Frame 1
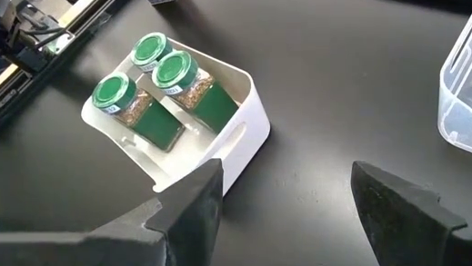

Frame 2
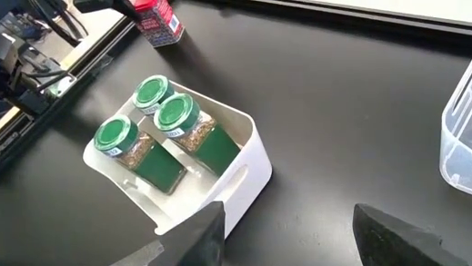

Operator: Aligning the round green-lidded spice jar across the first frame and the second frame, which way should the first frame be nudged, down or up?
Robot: Down
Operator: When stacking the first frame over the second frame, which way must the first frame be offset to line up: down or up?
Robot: Down
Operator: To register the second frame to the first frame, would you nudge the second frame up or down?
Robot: Up
